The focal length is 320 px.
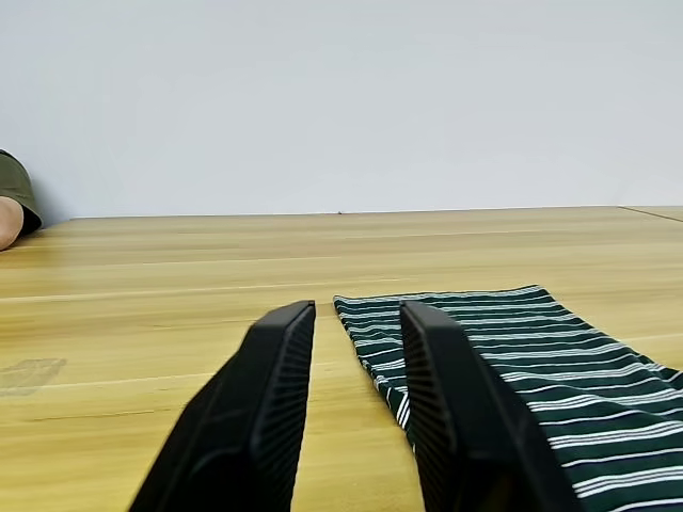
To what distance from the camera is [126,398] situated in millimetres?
263

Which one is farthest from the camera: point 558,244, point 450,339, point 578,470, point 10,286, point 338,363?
point 558,244

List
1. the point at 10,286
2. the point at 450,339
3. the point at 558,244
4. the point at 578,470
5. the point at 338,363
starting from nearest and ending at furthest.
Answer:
the point at 450,339 < the point at 578,470 < the point at 338,363 < the point at 10,286 < the point at 558,244

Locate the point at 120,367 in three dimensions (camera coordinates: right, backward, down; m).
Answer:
(-0.208, -0.297, 0.083)

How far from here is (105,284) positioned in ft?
1.49

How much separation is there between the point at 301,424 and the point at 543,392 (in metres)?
0.27

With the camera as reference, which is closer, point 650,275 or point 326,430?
point 326,430

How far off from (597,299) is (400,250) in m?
0.31

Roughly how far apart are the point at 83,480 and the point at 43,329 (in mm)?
233

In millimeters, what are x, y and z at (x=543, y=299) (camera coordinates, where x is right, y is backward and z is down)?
(265, -436, 30)

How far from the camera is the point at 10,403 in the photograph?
251 mm

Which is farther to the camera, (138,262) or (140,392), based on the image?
(138,262)

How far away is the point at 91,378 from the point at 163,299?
14.9 centimetres

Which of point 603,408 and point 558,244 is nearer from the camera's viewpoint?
point 603,408

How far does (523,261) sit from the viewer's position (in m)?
0.57

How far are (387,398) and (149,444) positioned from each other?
0.18 metres

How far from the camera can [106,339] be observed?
0.34 meters

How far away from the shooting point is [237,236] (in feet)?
2.18

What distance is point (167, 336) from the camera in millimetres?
345

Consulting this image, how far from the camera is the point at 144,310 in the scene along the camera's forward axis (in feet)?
1.28

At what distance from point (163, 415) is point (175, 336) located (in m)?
0.11

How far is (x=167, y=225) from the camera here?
70.4 centimetres

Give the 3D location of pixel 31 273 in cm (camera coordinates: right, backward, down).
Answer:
(-47.0, -47.8, -0.5)
